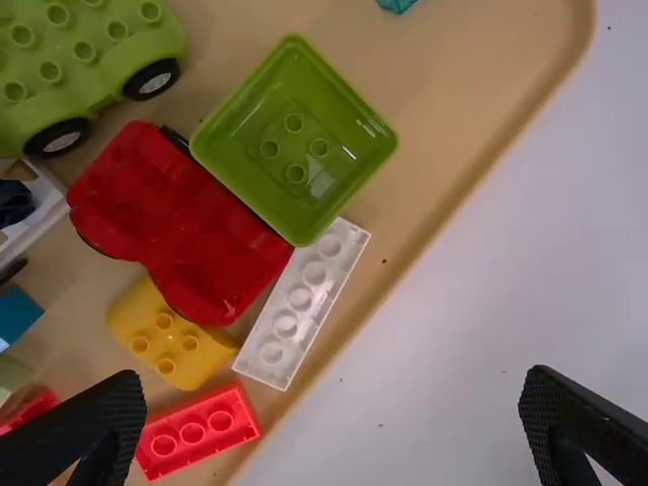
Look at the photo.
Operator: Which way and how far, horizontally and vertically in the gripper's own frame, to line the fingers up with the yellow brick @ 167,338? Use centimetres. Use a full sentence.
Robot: Move the gripper 8.1 centimetres to the left and 5.1 centimetres down.
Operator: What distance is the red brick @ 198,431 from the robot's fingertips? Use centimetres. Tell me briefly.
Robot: The red brick @ 198,431 sits 15.3 centimetres from the gripper's fingertips.
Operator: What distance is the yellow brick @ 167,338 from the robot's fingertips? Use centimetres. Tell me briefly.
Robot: The yellow brick @ 167,338 sits 12.6 centimetres from the gripper's fingertips.
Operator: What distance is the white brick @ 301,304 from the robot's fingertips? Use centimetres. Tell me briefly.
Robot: The white brick @ 301,304 sits 11.3 centimetres from the gripper's fingertips.
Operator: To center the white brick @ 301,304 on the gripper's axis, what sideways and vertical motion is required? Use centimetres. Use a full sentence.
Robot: Move the gripper 1.7 centimetres to the left and 4.5 centimetres down.
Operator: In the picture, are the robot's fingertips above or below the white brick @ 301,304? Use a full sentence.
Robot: In the picture, the robot's fingertips are below the white brick @ 301,304.
